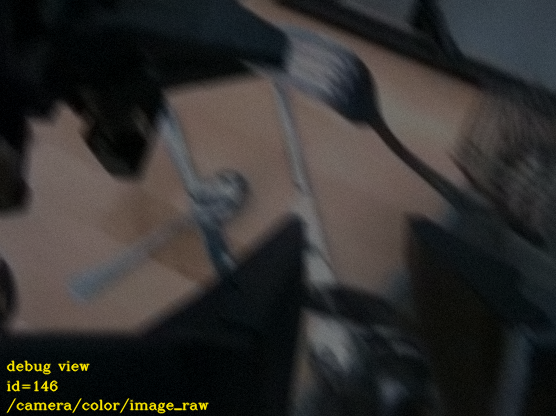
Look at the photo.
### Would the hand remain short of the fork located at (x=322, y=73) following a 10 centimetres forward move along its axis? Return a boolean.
False

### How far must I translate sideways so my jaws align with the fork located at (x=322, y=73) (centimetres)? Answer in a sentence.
For the fingers to line up with the fork located at (x=322, y=73), the hand should shift 0.9 centimetres left.

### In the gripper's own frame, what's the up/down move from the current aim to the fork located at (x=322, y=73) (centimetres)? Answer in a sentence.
In the end effector frame, the vertical misalignment between the approach axis and the fork located at (x=322, y=73) is 2.3 centimetres up.

